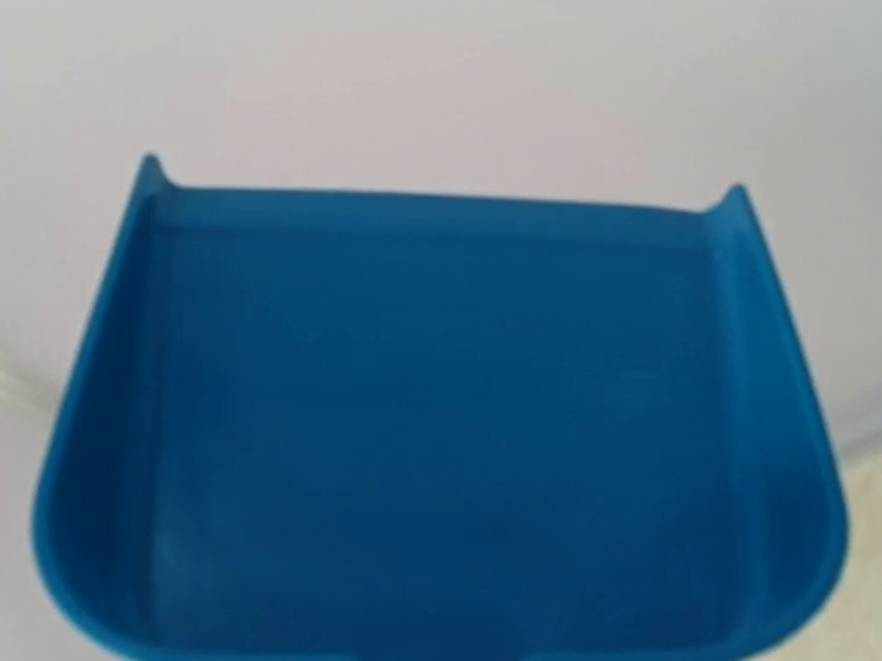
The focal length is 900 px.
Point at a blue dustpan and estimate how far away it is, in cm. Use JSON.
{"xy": [437, 462], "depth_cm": 15.4}
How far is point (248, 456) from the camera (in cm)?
15.3
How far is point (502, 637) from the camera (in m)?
0.136
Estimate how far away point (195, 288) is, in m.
0.167
